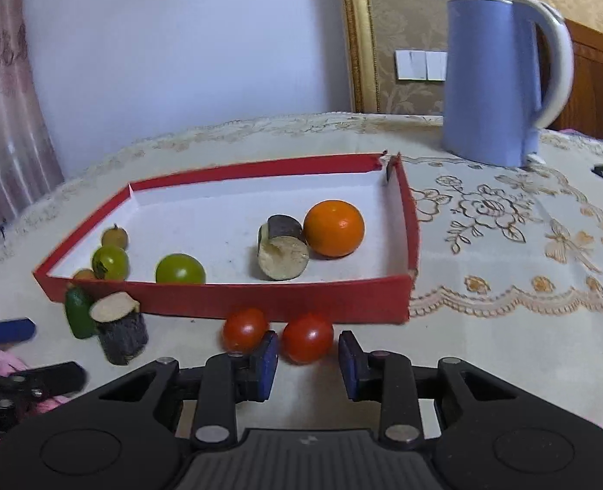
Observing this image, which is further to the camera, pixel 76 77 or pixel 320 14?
pixel 76 77

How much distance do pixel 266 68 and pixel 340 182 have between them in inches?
29.74

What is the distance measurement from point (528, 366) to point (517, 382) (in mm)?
14

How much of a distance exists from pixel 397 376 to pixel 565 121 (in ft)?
3.502

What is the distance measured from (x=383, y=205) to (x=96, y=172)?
63.8cm

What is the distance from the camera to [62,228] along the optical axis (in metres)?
0.382

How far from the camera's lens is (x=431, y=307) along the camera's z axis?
0.181 m

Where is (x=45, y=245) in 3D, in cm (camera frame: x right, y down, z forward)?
(-35.8, -0.6, 34.7)

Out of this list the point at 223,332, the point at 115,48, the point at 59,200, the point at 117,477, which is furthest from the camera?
the point at 115,48

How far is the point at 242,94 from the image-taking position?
93.1cm

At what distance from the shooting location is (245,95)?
93.2 cm

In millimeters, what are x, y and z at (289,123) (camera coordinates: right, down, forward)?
(-26, -248, 624)

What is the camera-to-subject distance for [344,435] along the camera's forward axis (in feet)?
0.178

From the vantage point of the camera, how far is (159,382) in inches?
2.93

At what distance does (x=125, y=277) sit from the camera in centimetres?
23.7

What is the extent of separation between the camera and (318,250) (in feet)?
0.740

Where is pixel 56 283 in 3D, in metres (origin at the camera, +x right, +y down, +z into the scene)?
(-0.202, 0.028, 0.209)

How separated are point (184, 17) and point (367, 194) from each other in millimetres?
949

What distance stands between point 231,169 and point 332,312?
0.223 metres

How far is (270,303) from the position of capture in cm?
17.2

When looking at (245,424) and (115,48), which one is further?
(115,48)

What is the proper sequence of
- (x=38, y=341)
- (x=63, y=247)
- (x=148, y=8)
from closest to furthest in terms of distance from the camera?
(x=38, y=341) → (x=63, y=247) → (x=148, y=8)
